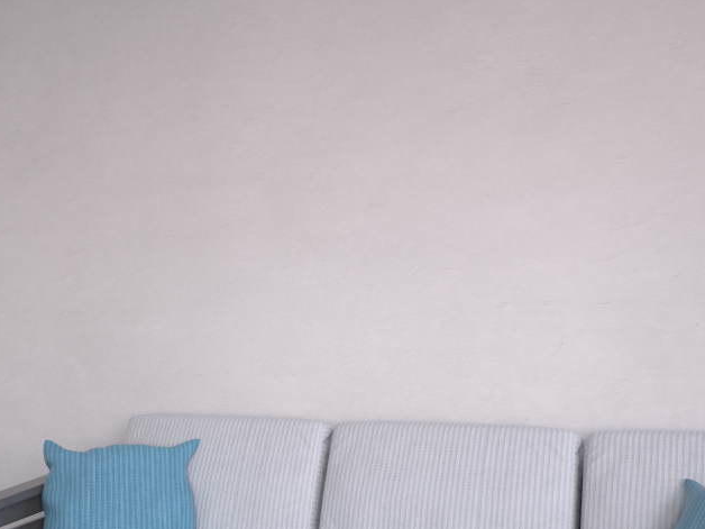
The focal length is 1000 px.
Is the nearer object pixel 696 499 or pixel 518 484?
pixel 696 499

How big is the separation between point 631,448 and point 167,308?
1.48 m

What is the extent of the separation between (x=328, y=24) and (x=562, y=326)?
1096 millimetres

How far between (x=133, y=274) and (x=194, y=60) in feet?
2.30

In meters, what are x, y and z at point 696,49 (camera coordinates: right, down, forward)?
(0.85, -0.53, 2.49)

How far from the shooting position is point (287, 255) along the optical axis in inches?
116

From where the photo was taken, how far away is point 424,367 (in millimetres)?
2759

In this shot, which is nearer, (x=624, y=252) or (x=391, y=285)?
(x=624, y=252)

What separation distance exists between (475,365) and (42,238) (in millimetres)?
1547

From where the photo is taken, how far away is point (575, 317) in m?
2.59

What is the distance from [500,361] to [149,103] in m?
1.37

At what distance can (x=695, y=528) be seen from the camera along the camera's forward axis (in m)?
2.06

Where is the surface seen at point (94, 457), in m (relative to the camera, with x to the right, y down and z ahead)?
(-0.69, 0.51, 2.63)

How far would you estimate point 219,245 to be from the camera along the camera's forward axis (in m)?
3.03

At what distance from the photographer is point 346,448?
103 inches

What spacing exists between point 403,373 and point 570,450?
22.1 inches

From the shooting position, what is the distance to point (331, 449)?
8.68 feet

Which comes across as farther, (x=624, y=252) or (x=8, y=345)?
(x=8, y=345)

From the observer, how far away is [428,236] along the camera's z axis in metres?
2.76

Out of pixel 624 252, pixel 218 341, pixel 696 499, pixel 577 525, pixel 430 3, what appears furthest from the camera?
pixel 218 341

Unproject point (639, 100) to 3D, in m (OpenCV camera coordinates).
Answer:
(0.72, -0.41, 2.54)

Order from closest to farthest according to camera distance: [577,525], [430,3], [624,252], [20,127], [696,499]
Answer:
[696,499], [577,525], [624,252], [430,3], [20,127]

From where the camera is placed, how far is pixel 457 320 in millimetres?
2723
